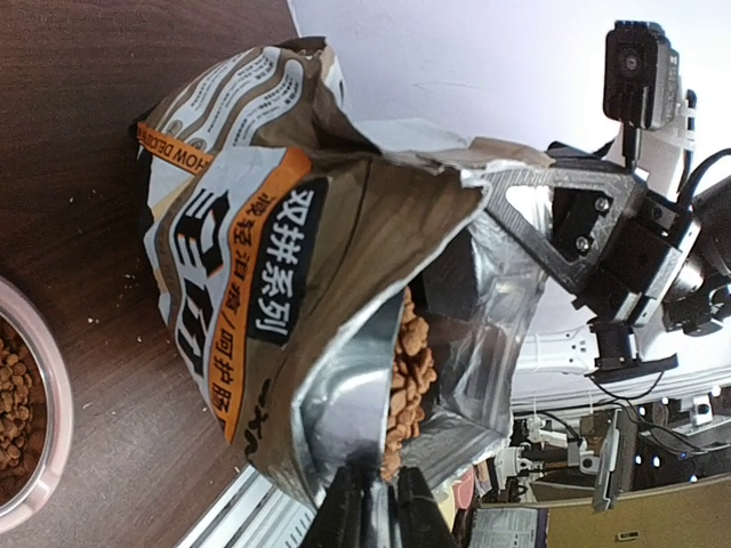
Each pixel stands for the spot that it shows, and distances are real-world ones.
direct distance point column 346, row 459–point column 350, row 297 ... 1.8 in
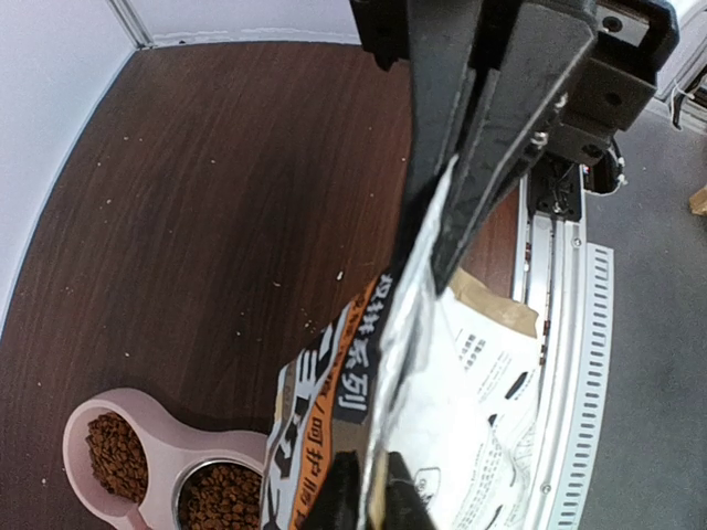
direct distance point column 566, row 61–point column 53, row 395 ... 23.2 in
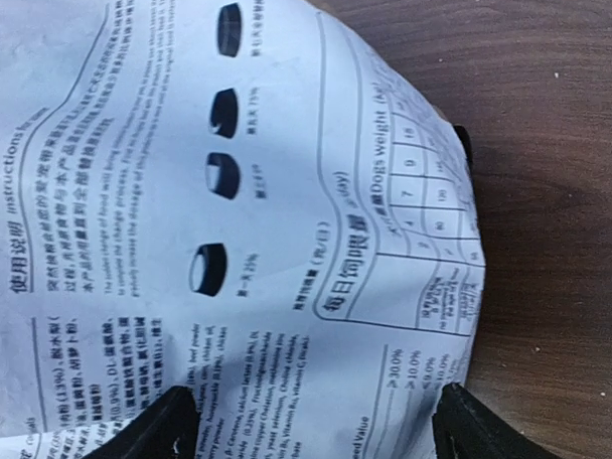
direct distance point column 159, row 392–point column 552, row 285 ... 9.0 in
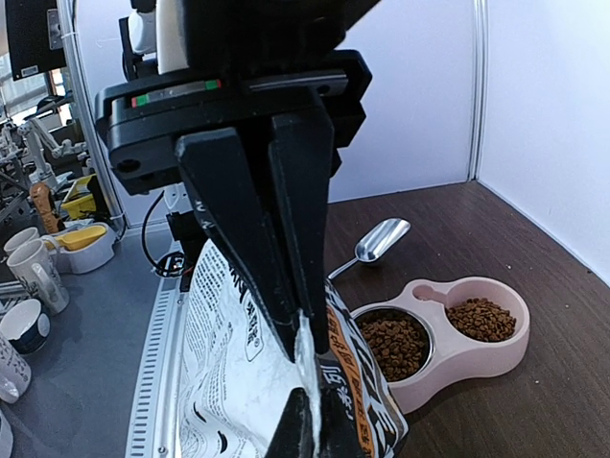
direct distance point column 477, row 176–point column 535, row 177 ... 9.7 in
